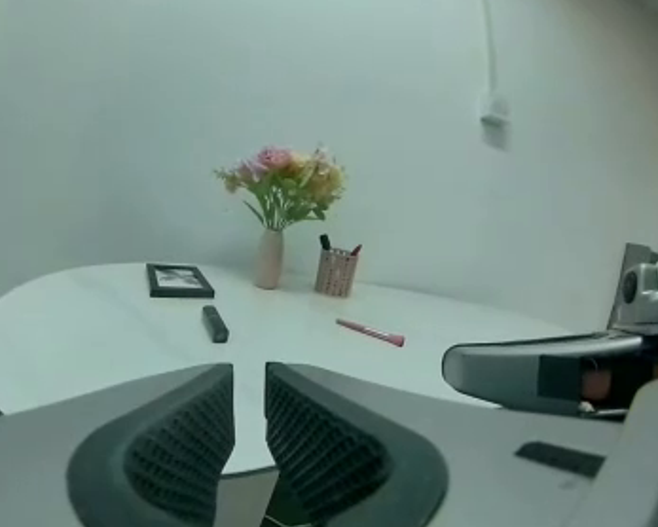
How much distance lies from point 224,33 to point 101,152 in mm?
510

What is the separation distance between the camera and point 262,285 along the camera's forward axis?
0.63 metres

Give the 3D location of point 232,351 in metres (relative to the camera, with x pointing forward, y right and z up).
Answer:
(0.352, -0.119, -0.117)

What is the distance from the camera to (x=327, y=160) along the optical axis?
56.8cm

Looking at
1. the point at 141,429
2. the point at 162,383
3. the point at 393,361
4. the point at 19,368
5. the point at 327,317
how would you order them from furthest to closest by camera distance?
the point at 327,317 > the point at 393,361 > the point at 19,368 > the point at 162,383 > the point at 141,429

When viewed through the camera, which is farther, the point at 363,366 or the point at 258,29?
the point at 258,29

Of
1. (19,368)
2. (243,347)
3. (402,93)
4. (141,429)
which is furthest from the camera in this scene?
(402,93)

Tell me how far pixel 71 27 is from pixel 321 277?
3.638ft

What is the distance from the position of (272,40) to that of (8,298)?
2.881 feet

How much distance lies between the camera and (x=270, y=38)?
66.0 centimetres

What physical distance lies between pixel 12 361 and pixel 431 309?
2.590ft

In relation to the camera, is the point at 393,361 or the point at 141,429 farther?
the point at 393,361

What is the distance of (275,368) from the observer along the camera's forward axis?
0.11 m

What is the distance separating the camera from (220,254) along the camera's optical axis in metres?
0.74

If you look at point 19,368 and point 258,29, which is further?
point 258,29

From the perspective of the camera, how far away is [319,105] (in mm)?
735

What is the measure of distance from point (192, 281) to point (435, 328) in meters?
0.50

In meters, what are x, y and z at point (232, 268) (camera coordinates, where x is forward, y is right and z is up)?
(0.730, -0.253, -0.016)

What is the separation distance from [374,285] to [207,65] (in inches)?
31.52

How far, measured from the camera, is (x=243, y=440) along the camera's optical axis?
222 mm

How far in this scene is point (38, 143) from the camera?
533 millimetres

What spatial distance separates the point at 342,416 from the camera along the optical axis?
0.08 m

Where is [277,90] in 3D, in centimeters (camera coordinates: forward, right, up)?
(69.7, -12.2, 47.9)
